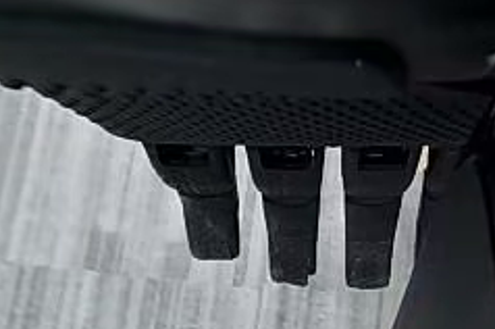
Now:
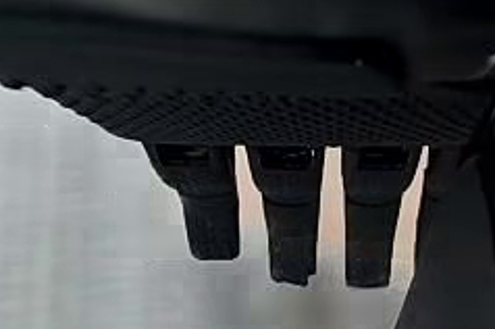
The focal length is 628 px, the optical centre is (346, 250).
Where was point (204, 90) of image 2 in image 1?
on the gripper
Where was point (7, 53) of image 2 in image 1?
on the gripper
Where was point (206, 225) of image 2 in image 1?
on the gripper
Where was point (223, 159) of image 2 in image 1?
on the gripper
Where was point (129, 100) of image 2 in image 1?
on the gripper
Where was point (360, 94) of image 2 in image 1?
on the gripper
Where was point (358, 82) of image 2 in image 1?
on the gripper
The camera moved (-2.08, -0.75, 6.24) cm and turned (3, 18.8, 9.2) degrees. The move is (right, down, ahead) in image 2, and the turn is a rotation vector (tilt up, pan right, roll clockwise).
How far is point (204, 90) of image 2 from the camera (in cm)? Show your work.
Same point in image 1: it moves with the camera, so can't triangulate
Depth: about 6.9 cm
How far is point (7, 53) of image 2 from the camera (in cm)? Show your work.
Same point in image 1: it moves with the camera, so can't triangulate
Depth: about 6.1 cm
